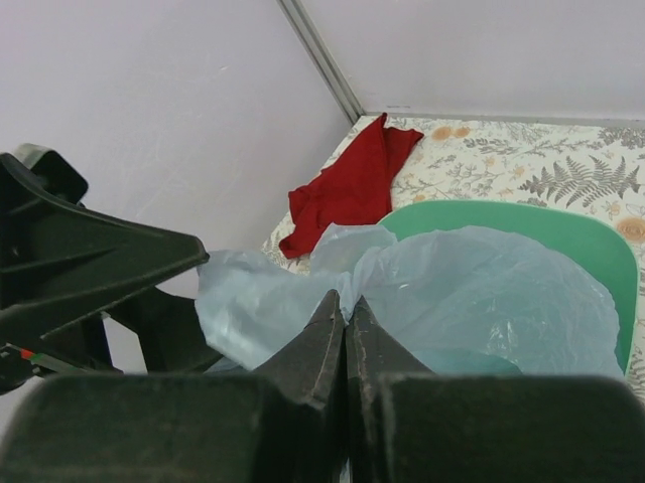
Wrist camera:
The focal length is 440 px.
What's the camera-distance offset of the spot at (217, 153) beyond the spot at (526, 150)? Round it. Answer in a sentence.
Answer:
It's 14 cm farther away.
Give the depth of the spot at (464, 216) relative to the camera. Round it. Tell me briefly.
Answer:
Close to 35 cm.
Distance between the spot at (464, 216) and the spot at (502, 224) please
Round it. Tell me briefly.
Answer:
Just about 3 cm.
